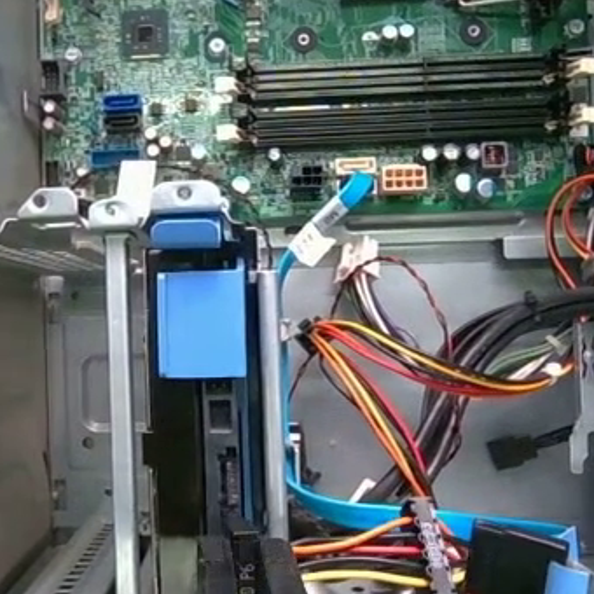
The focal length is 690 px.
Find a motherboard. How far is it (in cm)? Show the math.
Position in the image: (266, 35)
Opposite edges: (42, 48), (584, 48)
Size in the image = 584 - 42 = 542 px
Physical size: about 24.2 cm
Depth = focal length * physical size / size in the image = 690 * 24.2 / 542 = 30.8 cm
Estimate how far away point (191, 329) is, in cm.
16.9
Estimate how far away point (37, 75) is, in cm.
31.4
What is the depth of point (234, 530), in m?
0.160
